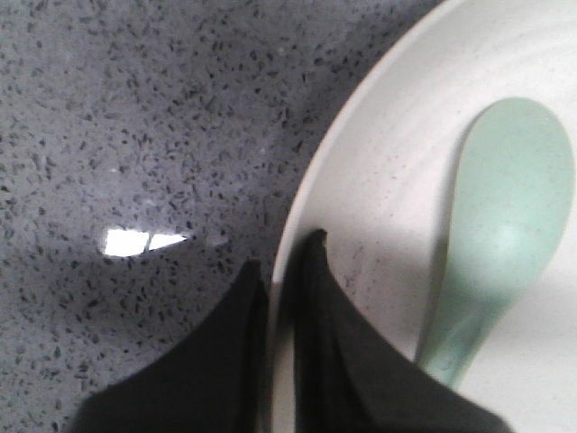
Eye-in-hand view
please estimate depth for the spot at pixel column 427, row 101 5.4in.
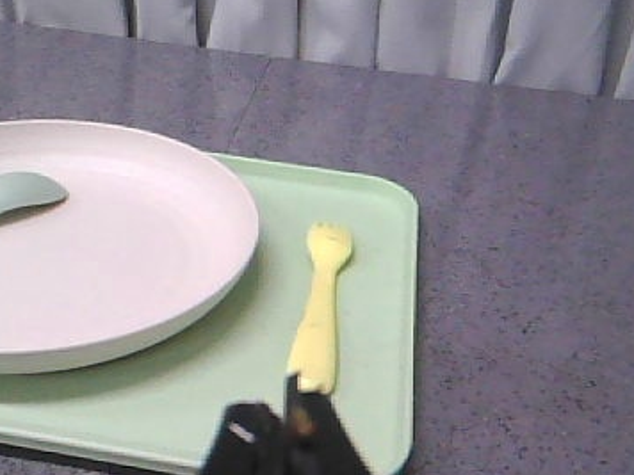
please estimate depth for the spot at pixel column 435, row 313 18.1in.
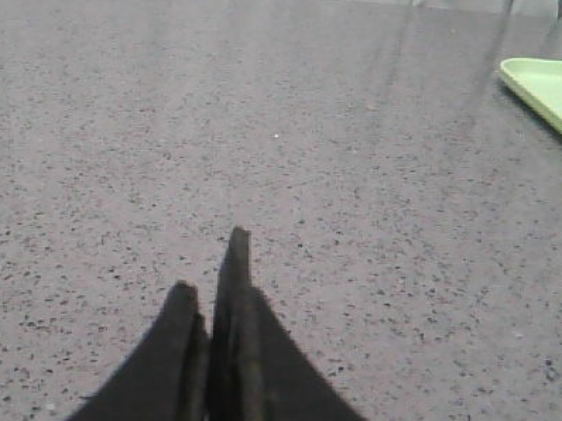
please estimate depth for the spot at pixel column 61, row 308 9.3in.
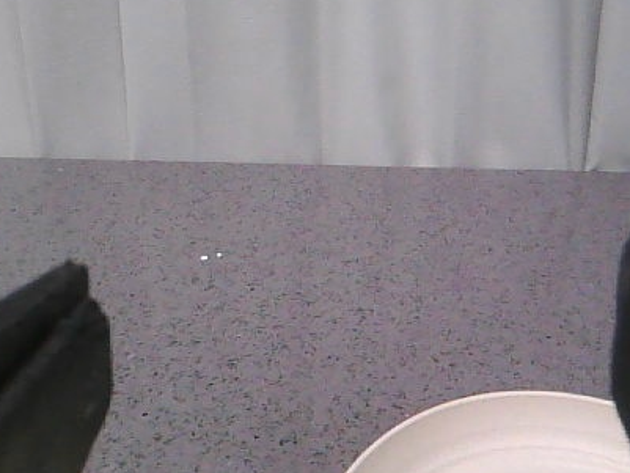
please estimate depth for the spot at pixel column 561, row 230 25.0in.
